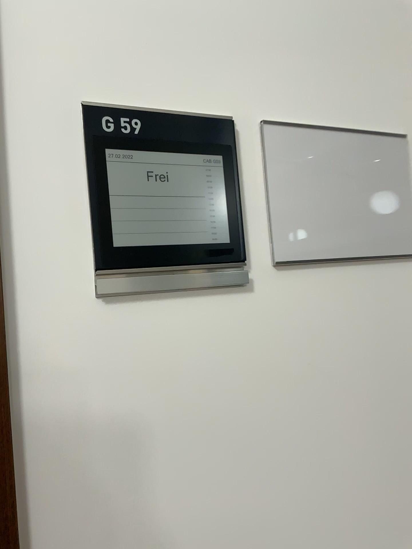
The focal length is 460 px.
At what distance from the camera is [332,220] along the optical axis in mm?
722

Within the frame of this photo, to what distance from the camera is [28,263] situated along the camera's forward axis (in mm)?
524

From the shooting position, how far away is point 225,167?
626 millimetres

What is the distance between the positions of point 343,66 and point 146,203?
442 mm

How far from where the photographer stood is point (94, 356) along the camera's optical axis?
21.5 inches

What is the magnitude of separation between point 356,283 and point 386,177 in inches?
7.8

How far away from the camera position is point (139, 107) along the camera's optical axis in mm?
601

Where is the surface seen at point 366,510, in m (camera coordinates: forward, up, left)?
(0.71, -0.37, -0.25)

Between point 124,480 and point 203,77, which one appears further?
point 203,77

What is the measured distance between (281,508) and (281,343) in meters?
0.23

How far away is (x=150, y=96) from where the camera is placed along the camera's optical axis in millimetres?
606

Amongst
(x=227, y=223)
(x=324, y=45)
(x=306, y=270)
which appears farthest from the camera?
(x=324, y=45)

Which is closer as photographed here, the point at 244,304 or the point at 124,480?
the point at 124,480

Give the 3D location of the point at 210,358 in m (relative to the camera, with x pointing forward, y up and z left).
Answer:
(0.61, -0.12, -0.01)

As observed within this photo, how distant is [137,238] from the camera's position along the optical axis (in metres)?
0.58

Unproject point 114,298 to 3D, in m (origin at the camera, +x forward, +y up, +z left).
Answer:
(0.56, -0.04, 0.11)

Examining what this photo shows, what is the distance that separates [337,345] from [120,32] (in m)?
0.54

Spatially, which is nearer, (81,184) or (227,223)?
(81,184)

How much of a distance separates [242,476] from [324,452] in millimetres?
141

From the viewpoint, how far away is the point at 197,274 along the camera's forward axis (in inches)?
24.1

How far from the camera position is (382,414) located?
0.74 meters

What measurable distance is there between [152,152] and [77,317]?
9.0 inches

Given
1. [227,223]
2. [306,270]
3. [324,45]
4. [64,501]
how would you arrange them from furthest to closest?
[324,45] → [306,270] → [227,223] → [64,501]
